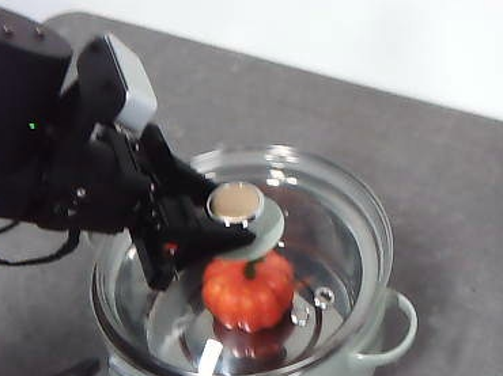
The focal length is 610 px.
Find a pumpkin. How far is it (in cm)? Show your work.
Pixel: (248, 293)
Edges: (203, 299), (294, 287)
Size in the image = √((294 − 203)² + (299 − 287)²) = 92 px
Physical size ≈ 8.1 cm
Distance from the camera = focal length × physical size / size in the image = 610 × 8.1 / 92 = 53.7 cm
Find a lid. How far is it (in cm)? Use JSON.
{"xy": [335, 242], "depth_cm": 54.3}
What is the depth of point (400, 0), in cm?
77.5
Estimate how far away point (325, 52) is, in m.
0.88
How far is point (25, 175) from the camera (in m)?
0.36
